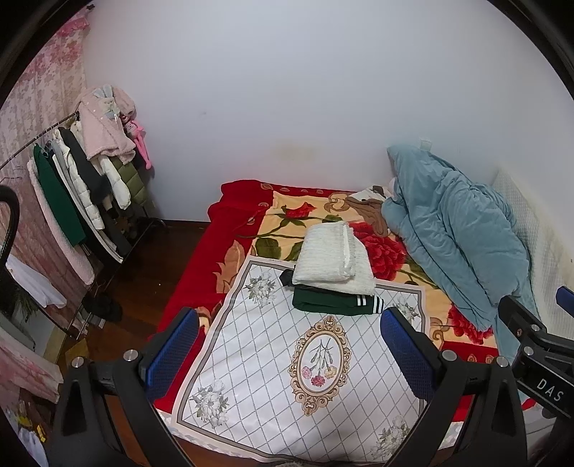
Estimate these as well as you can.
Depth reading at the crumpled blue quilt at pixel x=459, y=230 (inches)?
Along the camera's viewing axis, the crumpled blue quilt at pixel x=459, y=230 is 35.6 inches out.

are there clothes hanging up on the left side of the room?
yes, several clothes are hanging from a rail there.

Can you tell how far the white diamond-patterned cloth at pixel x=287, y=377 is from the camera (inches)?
The white diamond-patterned cloth at pixel x=287, y=377 appears at a camera distance of 28.3 inches.

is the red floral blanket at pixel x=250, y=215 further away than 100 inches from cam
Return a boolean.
False

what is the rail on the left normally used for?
hanging clothes

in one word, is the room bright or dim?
bright

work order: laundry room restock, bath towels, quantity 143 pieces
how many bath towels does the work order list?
143 pieces

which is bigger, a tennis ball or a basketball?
a basketball is bigger than a tennis ball.

